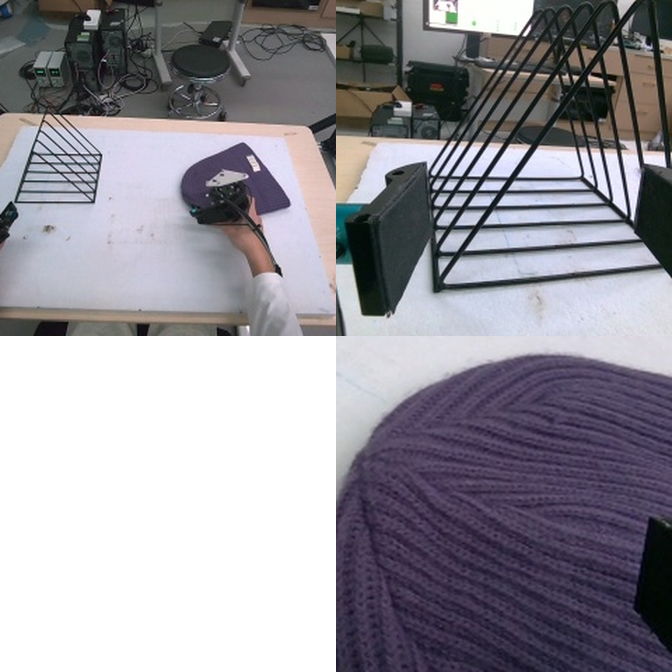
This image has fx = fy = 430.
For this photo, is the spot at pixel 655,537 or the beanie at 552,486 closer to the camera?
I'd say the spot at pixel 655,537.
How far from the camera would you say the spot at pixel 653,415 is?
Roughly 7.1 in.
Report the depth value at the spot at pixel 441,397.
Depth: 6.4 in.
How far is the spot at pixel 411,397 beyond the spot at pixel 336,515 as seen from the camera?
It's 1.2 in deeper.
